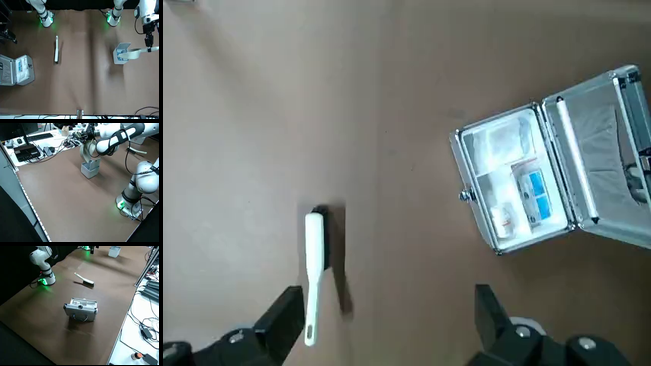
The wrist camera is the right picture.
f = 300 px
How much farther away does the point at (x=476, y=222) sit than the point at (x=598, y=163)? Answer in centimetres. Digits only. 18.5
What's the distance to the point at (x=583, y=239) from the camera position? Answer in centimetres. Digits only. 66.8
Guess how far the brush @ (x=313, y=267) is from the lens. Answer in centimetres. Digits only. 63.0
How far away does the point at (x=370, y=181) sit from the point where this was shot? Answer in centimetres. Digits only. 66.5
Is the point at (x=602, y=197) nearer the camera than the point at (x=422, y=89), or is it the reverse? point at (x=602, y=197)
